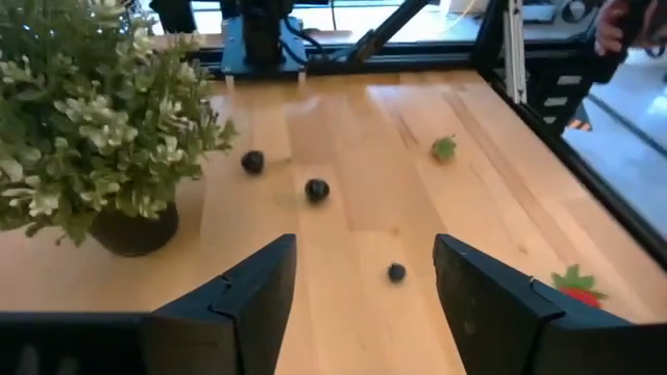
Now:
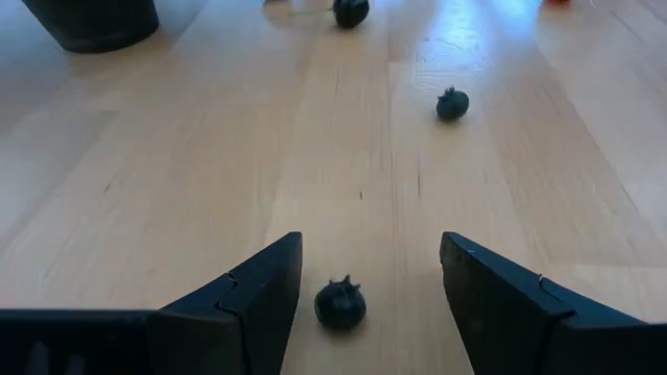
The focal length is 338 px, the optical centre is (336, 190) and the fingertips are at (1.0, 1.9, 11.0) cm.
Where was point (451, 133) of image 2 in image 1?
[398, 290]
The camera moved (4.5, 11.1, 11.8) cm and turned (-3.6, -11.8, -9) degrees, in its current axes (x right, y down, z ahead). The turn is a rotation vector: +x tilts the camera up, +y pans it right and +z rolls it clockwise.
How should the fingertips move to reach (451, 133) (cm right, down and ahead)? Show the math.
Match in image 1: (398, 290)
Lens distortion: small
Corrected for the turn = (398, 290) rotated by (3.6, 11.8, 9) degrees = (456, 287)
Shift in y = 287 - 133 = 154 px
Pixels from centre = 287 - 190 = 97 px
Depth = (focal length × move down - pixels from centre × move ahead) / shift = (338 × 11.1 - 97 × 11.8) / 154 = (3751.8 - 1144.6) / 154 = 2607.2 / 154 = 16.9 cm
Right of the camera = (x - centre x) × depth / focal length = (451 - 336) × 16.9 / 338 = 5.7 cm
Down from the camera = (y - centre y) × depth / focal length = (133 - 190) × 16.9 / 338 = -2.8 cm
From the fingertips = (right, down, depth) - fingertips = (5.7, -2.8, 16.9) - (1.0, 1.9, 11.0) = (4.7, -4.7, 5.9) cm
Is that point where the fingertips would close? no
